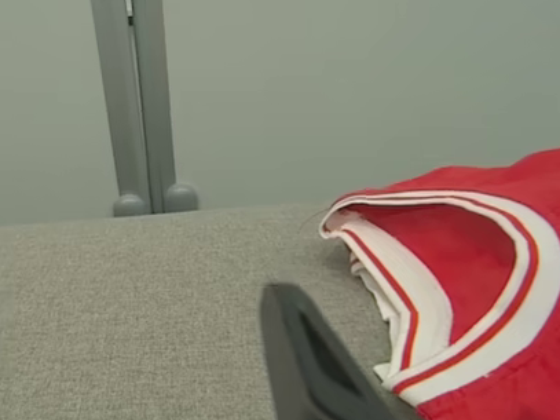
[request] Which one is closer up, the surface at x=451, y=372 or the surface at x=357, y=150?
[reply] surface at x=451, y=372
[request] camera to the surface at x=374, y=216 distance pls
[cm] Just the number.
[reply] 37.1
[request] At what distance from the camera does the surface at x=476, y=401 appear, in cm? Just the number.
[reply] 24.4
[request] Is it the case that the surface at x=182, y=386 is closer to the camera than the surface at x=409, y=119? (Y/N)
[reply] Y
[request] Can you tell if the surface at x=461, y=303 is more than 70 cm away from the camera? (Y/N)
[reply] N
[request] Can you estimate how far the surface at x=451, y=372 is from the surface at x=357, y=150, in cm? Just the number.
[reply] 42.0
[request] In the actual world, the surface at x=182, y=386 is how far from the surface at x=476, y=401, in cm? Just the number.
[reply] 10.8
